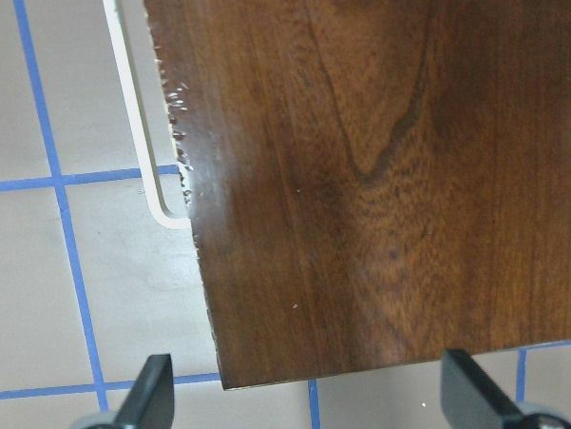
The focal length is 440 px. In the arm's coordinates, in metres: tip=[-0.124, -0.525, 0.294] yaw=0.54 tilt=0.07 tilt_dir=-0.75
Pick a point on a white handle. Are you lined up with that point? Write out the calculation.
White handle: pixel (130, 99)
Going straight down, the gripper lands at: (289, 276)
Error right in the picture ≈ -0.097 m
Error up in the picture ≈ 0.103 m
Picture right, in the arm's axes = (cos(yaw), sin(yaw)) = (cos(0.54), sin(0.54)) = (0.858, 0.514)
Picture up, in the arm's axes = (-sin(yaw), cos(yaw)) = (-0.514, 0.858)
Move = error right × picture right + error up × picture up = -0.097 × (0.858, 0.514) + 0.103 × (-0.514, 0.858) = (-0.136, 0.039) m
Target = tip + move = (-0.124, -0.525) + (-0.136, 0.039) = (-0.260, -0.486) m
Length of the move = √((-0.136)² + 0.039²) = 0.141 m
Lined up (within 0.02 m)? 0.141 ≥ 0.02, so no
